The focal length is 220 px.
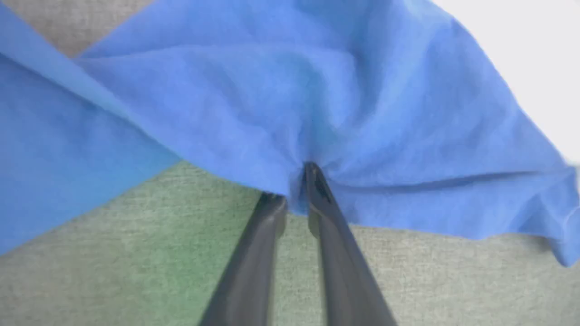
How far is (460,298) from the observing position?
0.110 metres

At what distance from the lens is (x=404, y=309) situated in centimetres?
10.6

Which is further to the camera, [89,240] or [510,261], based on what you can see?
[510,261]

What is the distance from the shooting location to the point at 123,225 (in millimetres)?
90

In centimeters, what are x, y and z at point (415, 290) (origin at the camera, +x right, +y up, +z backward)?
(6.3, -6.7, -10.7)

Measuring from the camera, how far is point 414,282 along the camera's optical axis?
0.107 metres

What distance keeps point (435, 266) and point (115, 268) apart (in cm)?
14.6

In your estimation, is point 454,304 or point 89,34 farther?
point 454,304

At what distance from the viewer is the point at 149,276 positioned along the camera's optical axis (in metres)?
0.092

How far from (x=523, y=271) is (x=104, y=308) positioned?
21.0cm

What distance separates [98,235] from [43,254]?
0.025m

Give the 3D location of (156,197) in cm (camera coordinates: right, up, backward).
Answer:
(-5.5, -1.8, -9.2)

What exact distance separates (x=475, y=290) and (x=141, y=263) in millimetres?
164

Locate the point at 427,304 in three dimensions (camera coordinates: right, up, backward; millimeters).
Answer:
(71, -76, -108)

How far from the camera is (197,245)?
0.093m

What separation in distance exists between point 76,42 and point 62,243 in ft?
0.273

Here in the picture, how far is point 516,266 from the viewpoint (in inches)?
4.49

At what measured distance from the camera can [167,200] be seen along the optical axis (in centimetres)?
9.2

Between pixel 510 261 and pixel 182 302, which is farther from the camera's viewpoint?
pixel 510 261

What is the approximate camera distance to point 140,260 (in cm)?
9.1

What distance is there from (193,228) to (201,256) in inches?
0.50
